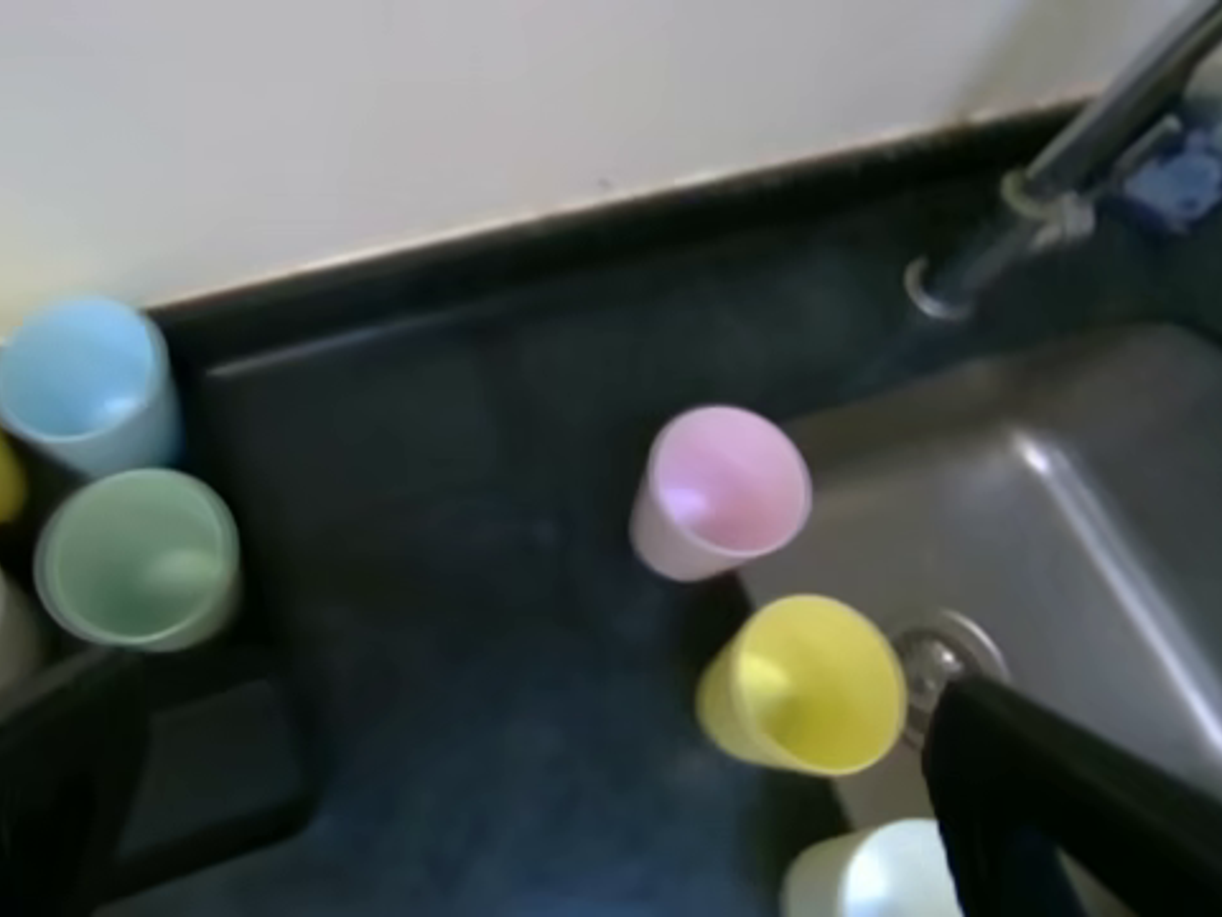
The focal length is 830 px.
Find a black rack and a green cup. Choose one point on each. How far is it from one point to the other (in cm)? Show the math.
Black rack: pixel (220, 747), depth ≈ 39.1 cm
Green cup: pixel (136, 554), depth ≈ 38.6 cm
Offset across the image ≈ 10.0 cm
Depth offset = 39.1 − 38.6 = 0.5 cm
Straight-line distance = √(offset across the image² + depth offset²) = √(10.0² + 0.5²) = 10.0 cm
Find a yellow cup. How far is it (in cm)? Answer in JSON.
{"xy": [803, 686], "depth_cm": 39.1}
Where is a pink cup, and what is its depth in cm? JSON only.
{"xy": [721, 490], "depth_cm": 42.7}
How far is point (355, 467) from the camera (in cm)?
45.6
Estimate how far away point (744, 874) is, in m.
0.395
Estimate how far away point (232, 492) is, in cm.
44.3
